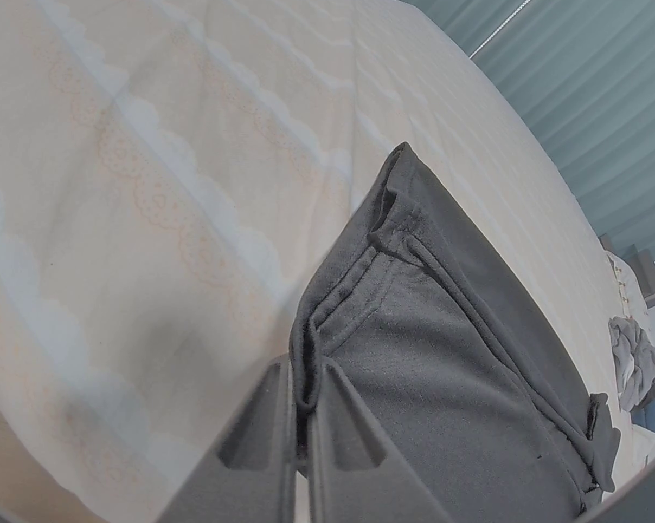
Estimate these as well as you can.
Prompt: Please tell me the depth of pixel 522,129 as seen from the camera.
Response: ~77.0 cm

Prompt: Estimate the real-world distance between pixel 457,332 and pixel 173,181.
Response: ~17.5 cm

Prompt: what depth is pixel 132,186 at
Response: ~9.1 cm

